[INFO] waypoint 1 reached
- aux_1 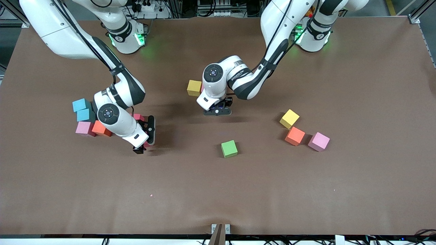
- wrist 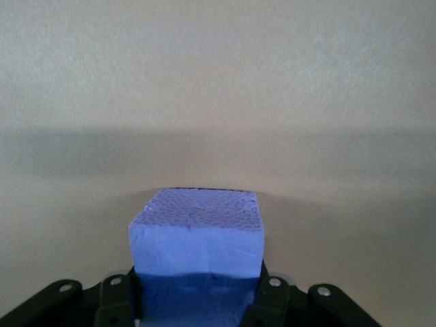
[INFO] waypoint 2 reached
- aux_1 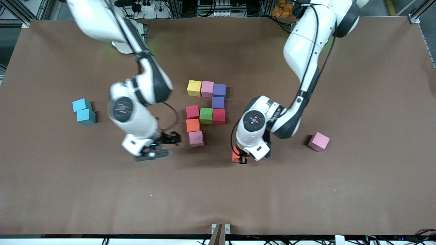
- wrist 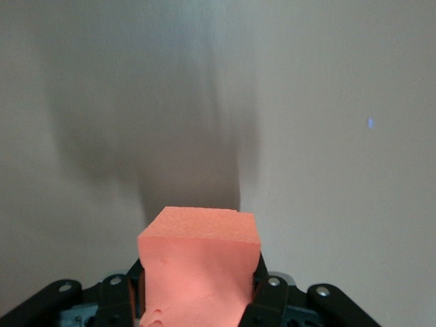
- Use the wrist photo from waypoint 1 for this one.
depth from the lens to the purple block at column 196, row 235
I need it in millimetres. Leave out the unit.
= 110
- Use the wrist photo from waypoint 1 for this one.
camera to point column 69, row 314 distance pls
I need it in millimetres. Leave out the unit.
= 102
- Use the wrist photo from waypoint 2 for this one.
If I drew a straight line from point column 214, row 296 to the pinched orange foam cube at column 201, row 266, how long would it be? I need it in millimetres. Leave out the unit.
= 17
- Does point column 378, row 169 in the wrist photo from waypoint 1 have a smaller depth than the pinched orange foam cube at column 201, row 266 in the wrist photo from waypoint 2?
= no
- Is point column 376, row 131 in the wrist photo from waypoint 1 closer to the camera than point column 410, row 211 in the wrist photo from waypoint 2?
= yes
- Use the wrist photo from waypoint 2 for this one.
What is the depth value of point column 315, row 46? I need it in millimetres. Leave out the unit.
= 187
